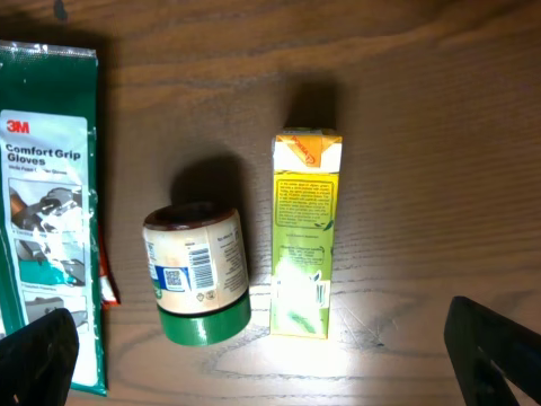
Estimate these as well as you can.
the packet near [1, 95] offset from the jaw tips along pointing direction ... 7.1 in
in-hand camera vertical offset from the tool axis to the packet near [1, 95] ... 1.4 in up
the packet near [1, 95] side relative to gripper (left/right) ... left
